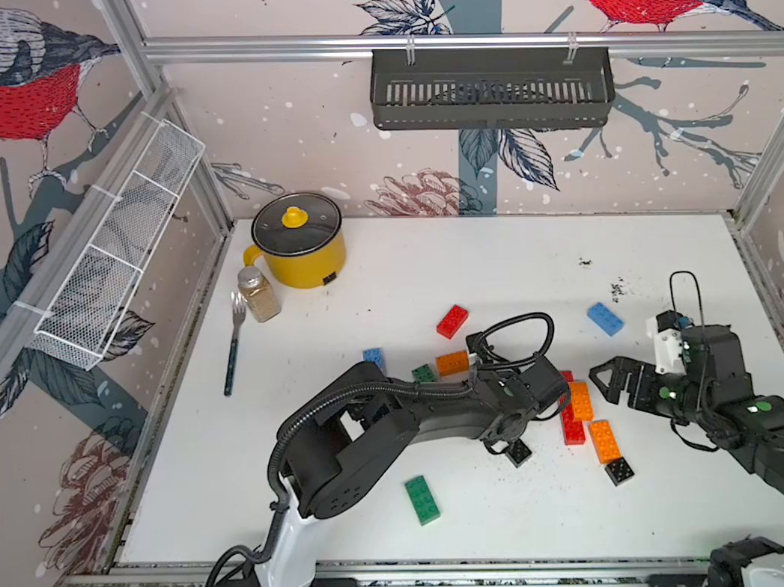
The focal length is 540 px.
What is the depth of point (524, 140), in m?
1.134
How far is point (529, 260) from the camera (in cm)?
115.4
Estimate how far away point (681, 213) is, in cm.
126.1
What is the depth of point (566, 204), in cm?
125.5
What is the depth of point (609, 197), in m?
1.242
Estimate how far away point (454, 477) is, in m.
0.865
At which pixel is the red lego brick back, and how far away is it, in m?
(453, 321), 1.032 m
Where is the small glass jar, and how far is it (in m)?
(262, 300), 1.016 m
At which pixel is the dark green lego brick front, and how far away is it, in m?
(426, 509), 0.822 m
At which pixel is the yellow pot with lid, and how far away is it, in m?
(299, 235), 1.134 m
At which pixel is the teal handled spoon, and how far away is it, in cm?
(238, 305), 107.1 cm
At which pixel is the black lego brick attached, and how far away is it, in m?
(619, 471), 0.851 m
